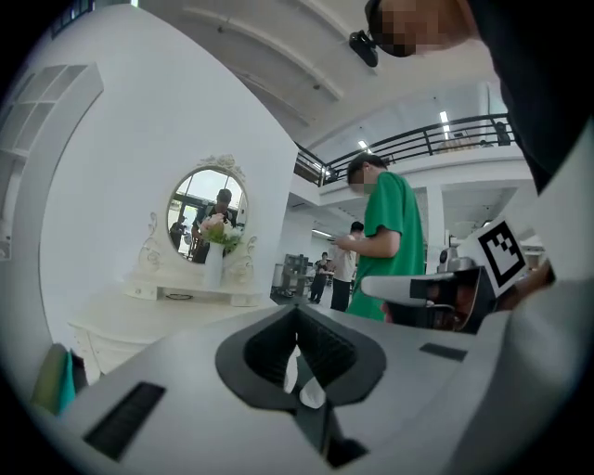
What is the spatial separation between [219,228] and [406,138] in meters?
3.656

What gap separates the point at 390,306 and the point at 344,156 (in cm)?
376.9

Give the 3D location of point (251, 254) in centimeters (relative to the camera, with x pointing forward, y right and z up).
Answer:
(86.0, -28.0, -10.8)

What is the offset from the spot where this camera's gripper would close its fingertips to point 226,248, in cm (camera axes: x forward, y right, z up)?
(62.6, -39.0, -0.6)

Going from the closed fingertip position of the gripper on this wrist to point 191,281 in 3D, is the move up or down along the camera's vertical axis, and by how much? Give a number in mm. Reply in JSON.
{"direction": "down", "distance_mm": 187}

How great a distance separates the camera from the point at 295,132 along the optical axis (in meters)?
4.587

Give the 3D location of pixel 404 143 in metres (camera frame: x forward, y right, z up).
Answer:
(2.078, 2.175, 1.893)

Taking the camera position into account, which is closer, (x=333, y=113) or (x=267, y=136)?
(x=267, y=136)

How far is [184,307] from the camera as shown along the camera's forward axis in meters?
0.524

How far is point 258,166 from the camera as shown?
0.878 metres

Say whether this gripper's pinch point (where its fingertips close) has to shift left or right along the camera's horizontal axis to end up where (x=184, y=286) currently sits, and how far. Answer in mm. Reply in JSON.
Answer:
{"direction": "left", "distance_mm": 574}

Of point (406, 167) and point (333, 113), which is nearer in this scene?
point (406, 167)

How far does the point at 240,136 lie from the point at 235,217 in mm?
551

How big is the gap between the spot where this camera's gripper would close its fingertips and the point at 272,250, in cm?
88.8

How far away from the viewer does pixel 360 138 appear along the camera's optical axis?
13.425 ft

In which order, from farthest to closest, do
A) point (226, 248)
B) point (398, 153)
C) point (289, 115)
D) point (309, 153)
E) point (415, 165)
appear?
1. point (289, 115)
2. point (309, 153)
3. point (398, 153)
4. point (415, 165)
5. point (226, 248)

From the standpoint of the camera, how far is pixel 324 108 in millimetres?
3498

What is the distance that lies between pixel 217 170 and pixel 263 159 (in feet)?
1.084

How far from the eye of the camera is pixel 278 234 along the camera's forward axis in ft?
3.357

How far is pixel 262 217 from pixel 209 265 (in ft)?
1.458

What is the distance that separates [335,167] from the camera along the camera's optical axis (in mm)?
3444

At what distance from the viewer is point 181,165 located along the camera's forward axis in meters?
0.590

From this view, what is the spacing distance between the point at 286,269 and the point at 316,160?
10.196 feet

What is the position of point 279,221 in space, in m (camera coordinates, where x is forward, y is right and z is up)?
(1.022, -0.115, 0.120)

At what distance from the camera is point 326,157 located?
5030 mm

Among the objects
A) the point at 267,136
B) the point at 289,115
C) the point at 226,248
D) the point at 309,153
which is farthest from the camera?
the point at 289,115

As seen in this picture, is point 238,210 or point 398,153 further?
point 398,153
